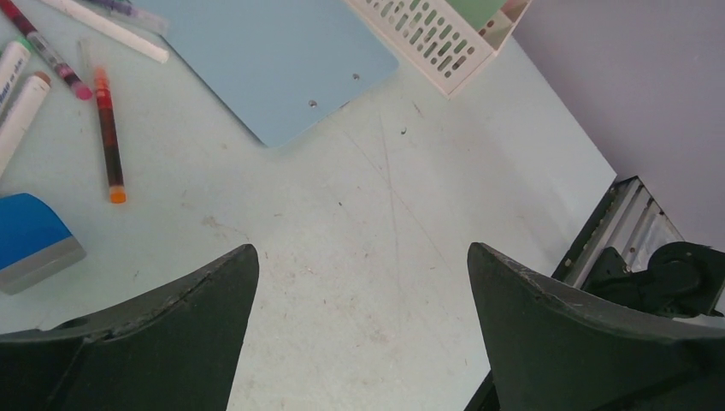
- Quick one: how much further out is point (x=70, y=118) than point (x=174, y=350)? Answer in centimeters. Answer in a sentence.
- Behind point (x=174, y=350), at a greater camera distance, sits point (x=70, y=118), by 18.8 cm.
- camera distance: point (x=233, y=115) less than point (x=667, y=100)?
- yes
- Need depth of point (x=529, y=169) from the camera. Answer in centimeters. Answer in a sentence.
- From the viewpoint of this photo, point (x=529, y=169) is 51.7 cm away.
